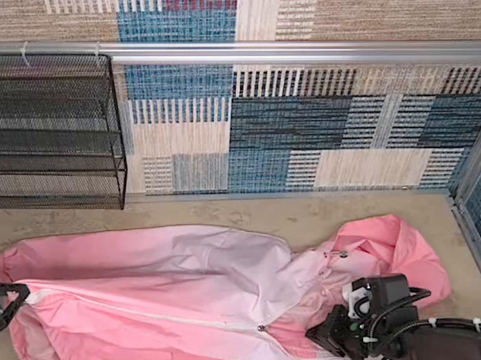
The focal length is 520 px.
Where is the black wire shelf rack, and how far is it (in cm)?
(19, 132), 111.9 cm
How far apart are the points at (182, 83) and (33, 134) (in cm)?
34.2
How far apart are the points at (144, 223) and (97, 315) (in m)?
0.424
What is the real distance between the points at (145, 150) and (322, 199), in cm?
42.8
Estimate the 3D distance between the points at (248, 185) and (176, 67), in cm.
34.9
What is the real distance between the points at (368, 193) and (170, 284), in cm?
61.6
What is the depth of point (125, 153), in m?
1.139
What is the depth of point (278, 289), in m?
0.973
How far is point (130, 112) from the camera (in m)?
1.091
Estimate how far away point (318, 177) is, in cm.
123.6
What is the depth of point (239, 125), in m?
1.119
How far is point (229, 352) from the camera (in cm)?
88.2
